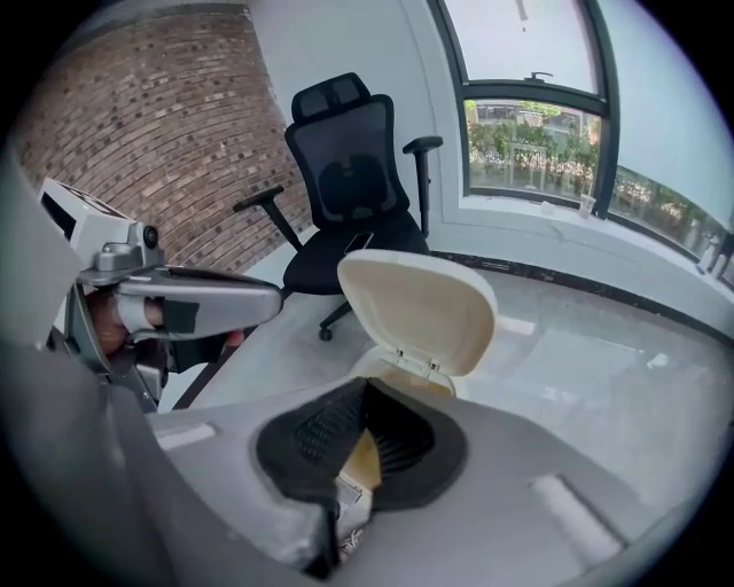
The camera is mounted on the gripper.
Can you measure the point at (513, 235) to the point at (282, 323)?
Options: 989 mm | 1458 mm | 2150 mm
1458 mm
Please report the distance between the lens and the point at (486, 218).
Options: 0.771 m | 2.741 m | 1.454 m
0.771 m
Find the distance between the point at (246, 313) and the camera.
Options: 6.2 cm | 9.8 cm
9.8 cm
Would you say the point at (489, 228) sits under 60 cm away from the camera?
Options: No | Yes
No
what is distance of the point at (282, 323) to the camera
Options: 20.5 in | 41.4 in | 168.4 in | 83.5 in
41.4 in
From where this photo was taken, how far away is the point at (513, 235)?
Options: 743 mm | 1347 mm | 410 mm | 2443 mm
743 mm
